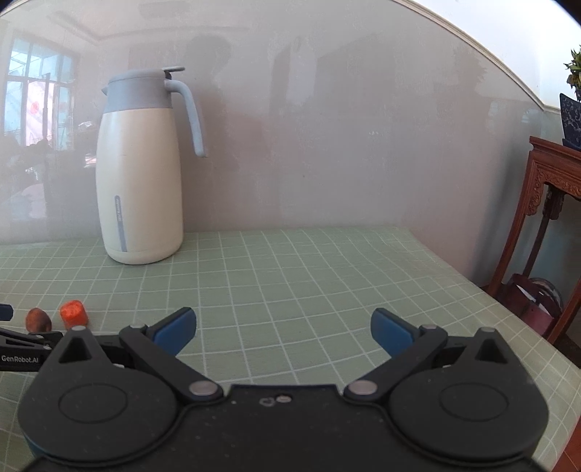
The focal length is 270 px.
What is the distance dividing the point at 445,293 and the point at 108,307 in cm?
44.7

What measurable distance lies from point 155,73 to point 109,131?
3.76 inches

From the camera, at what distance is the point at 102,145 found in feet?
0.921

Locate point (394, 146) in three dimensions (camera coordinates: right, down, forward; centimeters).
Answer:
(23.4, -21.4, 51.7)

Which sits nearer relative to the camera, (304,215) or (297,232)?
(297,232)

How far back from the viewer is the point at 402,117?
49.4 centimetres

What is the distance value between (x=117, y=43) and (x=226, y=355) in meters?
0.505

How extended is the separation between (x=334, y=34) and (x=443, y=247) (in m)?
0.621

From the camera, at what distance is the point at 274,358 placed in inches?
9.09

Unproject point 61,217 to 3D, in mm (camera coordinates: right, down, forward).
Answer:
(-431, -57, 387)

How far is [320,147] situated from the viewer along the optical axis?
477 mm

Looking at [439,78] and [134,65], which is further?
[439,78]

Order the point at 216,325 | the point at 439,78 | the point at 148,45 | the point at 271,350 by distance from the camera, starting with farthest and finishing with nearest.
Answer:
the point at 439,78, the point at 148,45, the point at 216,325, the point at 271,350

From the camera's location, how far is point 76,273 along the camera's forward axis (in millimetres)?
298

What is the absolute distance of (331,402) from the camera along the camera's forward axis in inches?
2.09

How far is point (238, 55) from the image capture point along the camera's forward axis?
1.206ft

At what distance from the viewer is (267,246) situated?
0.430 metres

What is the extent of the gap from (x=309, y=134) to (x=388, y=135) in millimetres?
178

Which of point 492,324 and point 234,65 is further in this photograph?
point 234,65

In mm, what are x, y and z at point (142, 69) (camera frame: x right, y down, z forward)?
(-179, -222, 250)

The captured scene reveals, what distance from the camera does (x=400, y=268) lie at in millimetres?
407

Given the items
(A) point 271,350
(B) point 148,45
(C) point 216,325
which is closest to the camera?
(A) point 271,350

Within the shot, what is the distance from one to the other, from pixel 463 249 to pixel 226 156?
0.742 meters
